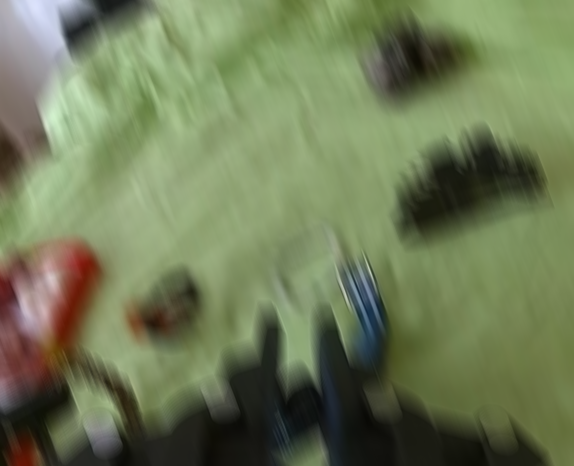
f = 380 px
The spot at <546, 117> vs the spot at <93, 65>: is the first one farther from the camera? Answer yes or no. No
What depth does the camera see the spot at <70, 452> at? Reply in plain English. Roughly 0.058 m from the viewpoint.
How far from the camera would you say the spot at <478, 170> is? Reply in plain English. 0.220 m, roughly.
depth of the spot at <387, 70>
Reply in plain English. 0.348 m from the camera.
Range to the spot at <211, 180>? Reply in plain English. Roughly 0.403 m from the viewpoint.
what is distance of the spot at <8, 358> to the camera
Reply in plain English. It's roughly 0.321 m from the lens.
